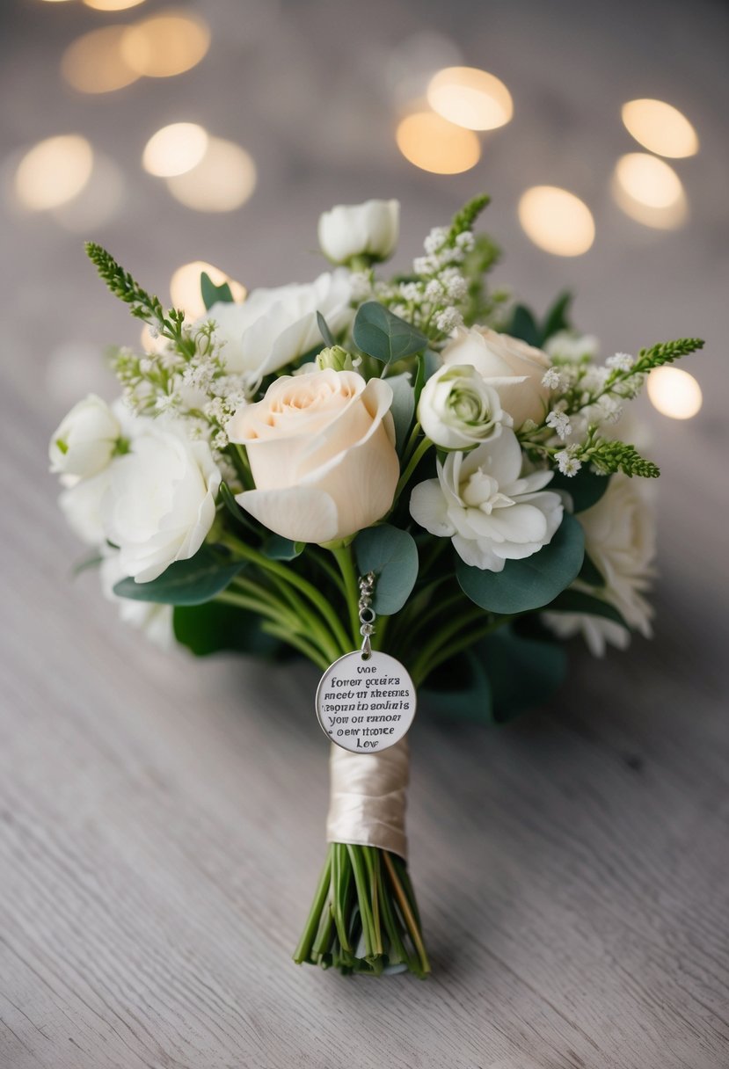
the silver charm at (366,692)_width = 1.4in.
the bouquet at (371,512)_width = 8.1in.
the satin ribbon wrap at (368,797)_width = 1.1in.
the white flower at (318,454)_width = 2.2in.
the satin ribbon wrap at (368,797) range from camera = 17.4in.
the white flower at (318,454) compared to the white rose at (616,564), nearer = The white flower.
